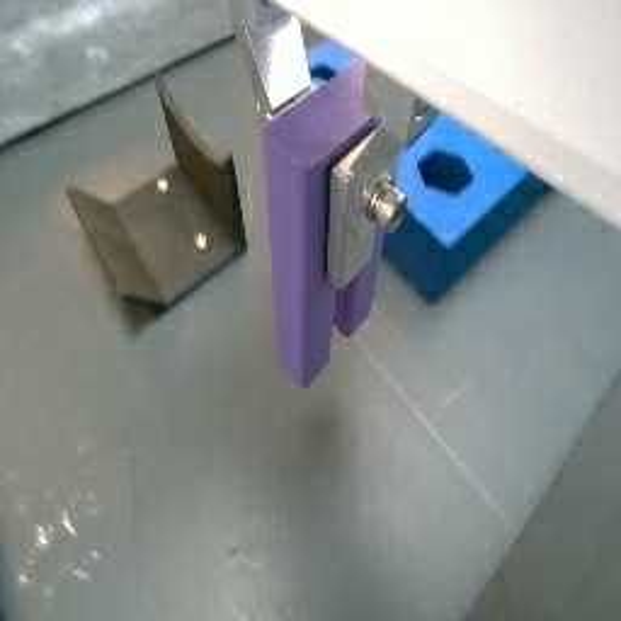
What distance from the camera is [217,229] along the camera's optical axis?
33.6 centimetres

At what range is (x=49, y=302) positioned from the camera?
0.31 meters

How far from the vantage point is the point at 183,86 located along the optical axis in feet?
1.53

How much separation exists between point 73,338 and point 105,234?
67mm

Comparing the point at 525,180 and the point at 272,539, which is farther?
the point at 525,180

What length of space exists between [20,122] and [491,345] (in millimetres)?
510

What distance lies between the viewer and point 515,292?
30.2 cm

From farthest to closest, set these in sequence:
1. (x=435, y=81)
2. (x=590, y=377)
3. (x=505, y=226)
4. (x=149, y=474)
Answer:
(x=505, y=226)
(x=590, y=377)
(x=149, y=474)
(x=435, y=81)

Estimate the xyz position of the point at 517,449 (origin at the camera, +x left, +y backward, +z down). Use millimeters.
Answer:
(-139, -243, 68)

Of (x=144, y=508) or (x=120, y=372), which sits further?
(x=120, y=372)

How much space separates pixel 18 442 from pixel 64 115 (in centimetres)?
31.3

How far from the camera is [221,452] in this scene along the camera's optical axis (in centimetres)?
25.0

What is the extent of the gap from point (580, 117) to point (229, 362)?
25.1 cm

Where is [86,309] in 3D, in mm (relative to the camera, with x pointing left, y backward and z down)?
(179, -309, -1)

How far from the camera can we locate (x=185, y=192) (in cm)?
36.0

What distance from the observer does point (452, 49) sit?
6.3 centimetres

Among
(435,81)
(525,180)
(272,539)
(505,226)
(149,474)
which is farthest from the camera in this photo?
(505,226)

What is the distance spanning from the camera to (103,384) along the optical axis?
27.7 cm

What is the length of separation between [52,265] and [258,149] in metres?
0.21

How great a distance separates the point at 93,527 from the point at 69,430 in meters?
0.06

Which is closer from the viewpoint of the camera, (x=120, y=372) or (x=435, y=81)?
(x=435, y=81)

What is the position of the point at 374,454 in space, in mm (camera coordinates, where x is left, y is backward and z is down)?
(-46, -245, 70)

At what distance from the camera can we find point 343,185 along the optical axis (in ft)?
0.36
